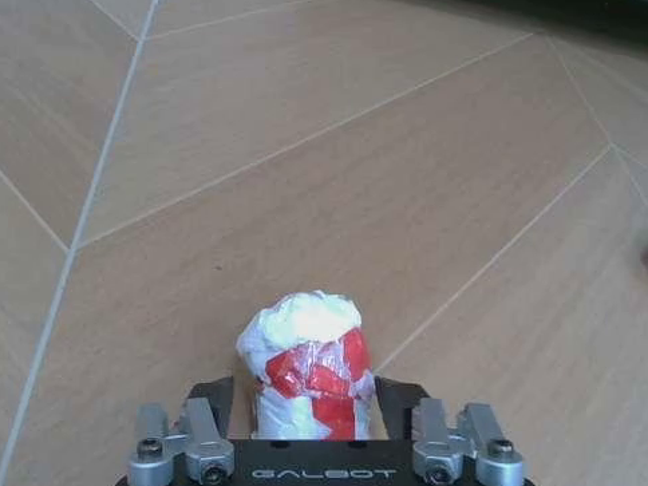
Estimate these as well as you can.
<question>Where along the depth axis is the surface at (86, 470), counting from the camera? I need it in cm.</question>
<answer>19.3</answer>
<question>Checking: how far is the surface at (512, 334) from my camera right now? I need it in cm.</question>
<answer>31.0</answer>
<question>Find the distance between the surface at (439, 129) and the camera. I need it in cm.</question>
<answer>42.6</answer>
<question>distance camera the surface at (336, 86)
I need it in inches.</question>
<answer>16.6</answer>
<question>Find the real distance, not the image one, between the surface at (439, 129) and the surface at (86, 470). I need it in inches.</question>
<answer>13.6</answer>
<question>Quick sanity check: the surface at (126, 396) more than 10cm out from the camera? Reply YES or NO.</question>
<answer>YES</answer>
